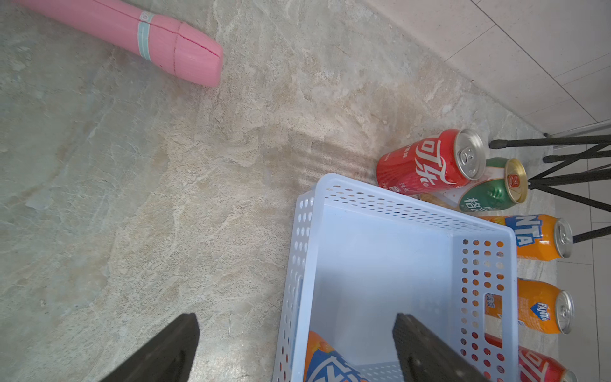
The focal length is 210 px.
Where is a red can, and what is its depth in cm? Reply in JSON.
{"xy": [442, 162], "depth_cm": 22.7}
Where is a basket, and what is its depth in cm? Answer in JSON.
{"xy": [387, 255], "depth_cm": 31.1}
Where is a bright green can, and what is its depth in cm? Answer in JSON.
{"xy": [499, 190], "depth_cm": 25.4}
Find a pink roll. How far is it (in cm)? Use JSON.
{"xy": [153, 36], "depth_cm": 18.6}
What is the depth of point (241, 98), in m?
0.250
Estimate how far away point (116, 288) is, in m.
0.190
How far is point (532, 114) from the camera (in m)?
0.525
